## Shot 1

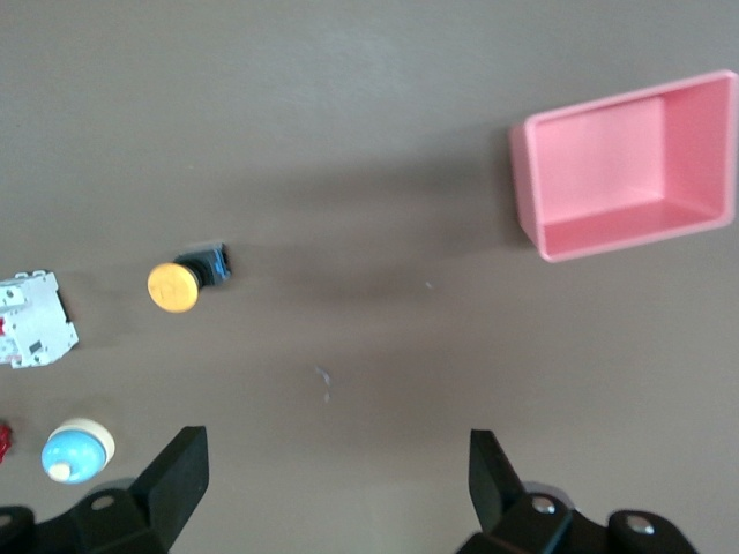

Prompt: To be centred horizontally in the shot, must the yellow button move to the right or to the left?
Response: right

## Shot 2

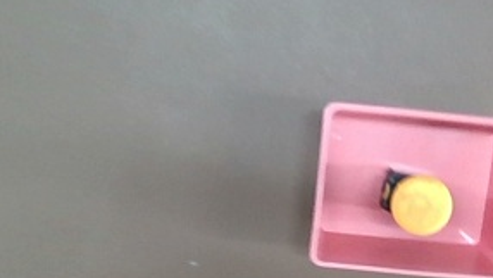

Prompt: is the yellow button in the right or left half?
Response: right

